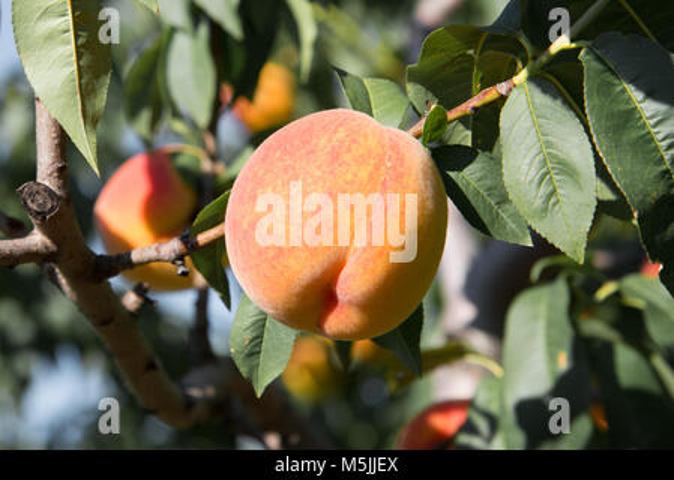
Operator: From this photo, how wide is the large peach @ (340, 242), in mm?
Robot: about 76 mm
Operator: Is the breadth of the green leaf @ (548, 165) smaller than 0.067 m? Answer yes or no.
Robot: yes
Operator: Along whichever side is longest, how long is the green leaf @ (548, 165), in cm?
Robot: about 6.4 cm
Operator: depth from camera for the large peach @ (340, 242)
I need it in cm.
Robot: about 39.1 cm
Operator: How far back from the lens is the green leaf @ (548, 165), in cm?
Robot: about 39.6 cm
